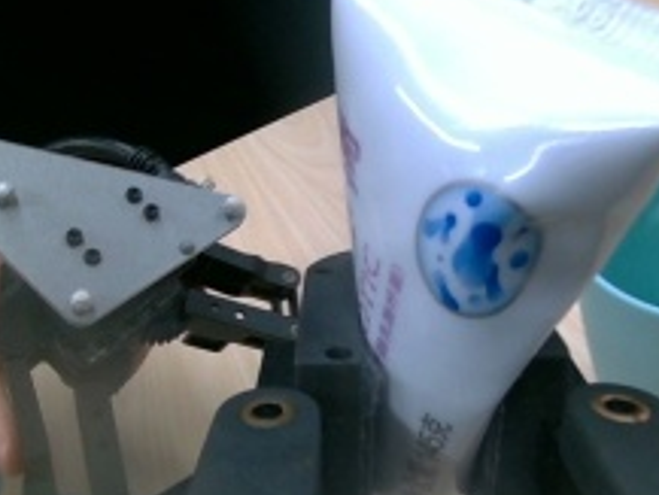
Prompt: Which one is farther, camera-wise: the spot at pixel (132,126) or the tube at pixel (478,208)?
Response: The spot at pixel (132,126).

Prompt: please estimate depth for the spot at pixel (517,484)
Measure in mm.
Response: 81mm.

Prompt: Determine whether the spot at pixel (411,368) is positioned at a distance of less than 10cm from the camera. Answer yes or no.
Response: Yes.

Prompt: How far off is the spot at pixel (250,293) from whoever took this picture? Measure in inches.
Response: 10.4in.

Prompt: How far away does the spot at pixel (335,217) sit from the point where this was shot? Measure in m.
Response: 0.437m.

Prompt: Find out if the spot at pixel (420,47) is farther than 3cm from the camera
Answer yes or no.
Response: Yes.

